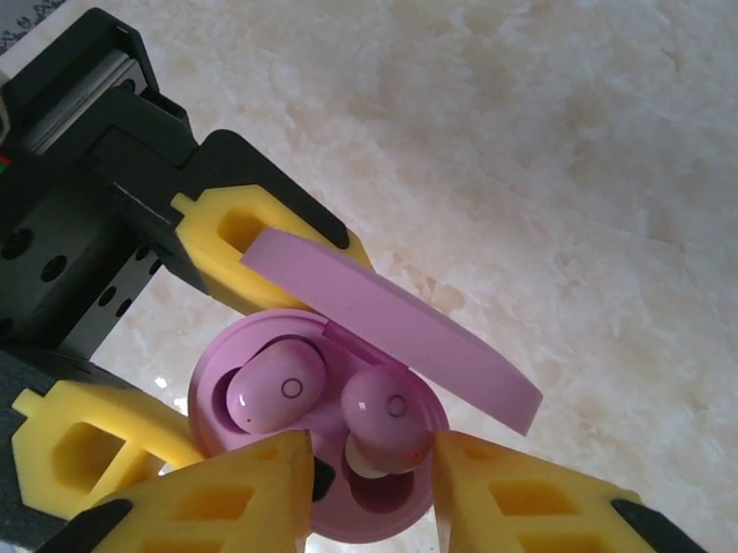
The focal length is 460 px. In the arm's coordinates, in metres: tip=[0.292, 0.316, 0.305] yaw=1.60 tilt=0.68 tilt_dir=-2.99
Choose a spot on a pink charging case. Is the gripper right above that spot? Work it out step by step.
Pink charging case: at (215, 371)
Where the gripper would land: (372, 452)
Offset right in the picture ≈ -0.033 m
Offset up in the picture ≈ 0.017 m
Picture right, in the arm's axes = (cos(yaw), sin(yaw)) = (cos(1.60), sin(1.60)) = (-0.029, 1.000)
Picture up, in the arm's axes = (-sin(yaw), cos(yaw)) = (-1.000, -0.029)
Move = offset right * picture right + offset up * picture up = -0.033 * (-0.029, 1.000) + 0.017 * (-1.000, -0.029) = (-0.016, -0.033) m
Target = tip + move = (0.292, 0.316) + (-0.016, -0.033) = (0.276, 0.283) m
Length of the move = sqrt((-0.016)^2 + (-0.033)^2) = 0.037 m
Lined up (within 0.02 m)? 0.037 >= 0.02, so no
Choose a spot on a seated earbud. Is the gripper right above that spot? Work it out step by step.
Seated earbud: at (271, 394)
Where the gripper would land: (372, 452)
Offset right in the picture ≈ -0.019 m
Offset up in the picture ≈ 0.012 m
Picture right, in the arm's axes = (cos(yaw), sin(yaw)) = (cos(1.60), sin(1.60)) = (-0.029, 1.000)
Picture up, in the arm's axes = (-sin(yaw), cos(yaw)) = (-1.000, -0.029)
Move = offset right * picture right + offset up * picture up = -0.019 * (-0.029, 1.000) + 0.012 * (-1.000, -0.029) = (-0.011, -0.019) m
Target = tip + move = (0.292, 0.316) + (-0.011, -0.019) = (0.281, 0.297) m
Length of the move = sqrt((-0.011)^2 + (-0.019)^2) = 0.022 m
Lined up (within 0.02 m)? 0.022 >= 0.02, so no
